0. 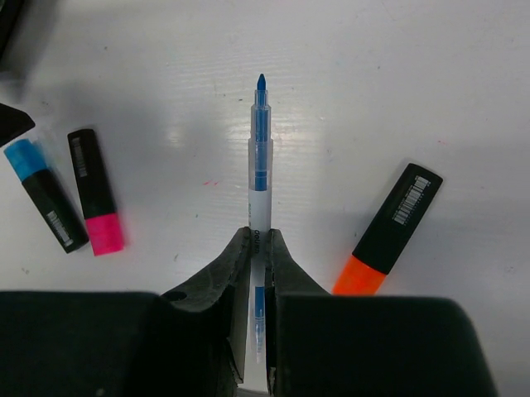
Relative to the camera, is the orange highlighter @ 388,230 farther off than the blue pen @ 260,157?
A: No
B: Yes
B
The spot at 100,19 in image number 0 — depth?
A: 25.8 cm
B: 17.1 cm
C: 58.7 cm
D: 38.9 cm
A
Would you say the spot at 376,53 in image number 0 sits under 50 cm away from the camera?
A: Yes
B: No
A
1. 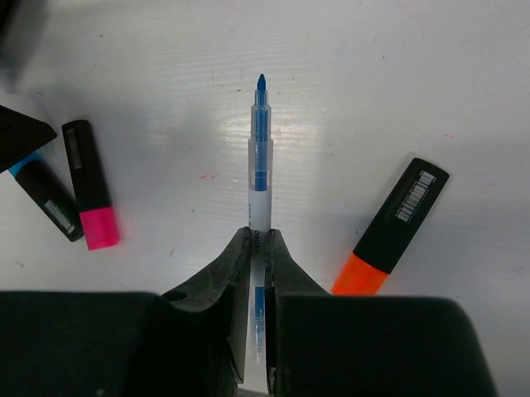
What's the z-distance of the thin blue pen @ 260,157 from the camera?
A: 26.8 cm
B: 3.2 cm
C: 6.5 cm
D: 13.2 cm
D
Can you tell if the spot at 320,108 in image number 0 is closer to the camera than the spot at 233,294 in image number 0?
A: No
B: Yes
A
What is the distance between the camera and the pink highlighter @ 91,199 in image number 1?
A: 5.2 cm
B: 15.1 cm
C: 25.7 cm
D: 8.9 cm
C
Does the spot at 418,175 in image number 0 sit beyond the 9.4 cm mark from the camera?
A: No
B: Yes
B
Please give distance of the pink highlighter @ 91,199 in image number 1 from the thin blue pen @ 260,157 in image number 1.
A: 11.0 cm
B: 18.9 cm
B
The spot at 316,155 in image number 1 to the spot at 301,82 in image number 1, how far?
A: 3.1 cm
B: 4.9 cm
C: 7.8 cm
B
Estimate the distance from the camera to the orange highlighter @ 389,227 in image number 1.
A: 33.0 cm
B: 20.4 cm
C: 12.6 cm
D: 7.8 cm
B
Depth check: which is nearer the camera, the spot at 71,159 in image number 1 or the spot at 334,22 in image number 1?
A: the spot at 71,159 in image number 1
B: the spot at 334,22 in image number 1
B
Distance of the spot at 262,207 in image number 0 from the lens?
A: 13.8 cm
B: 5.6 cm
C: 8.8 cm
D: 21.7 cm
A
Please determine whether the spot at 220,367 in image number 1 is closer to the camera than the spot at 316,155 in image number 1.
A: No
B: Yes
B
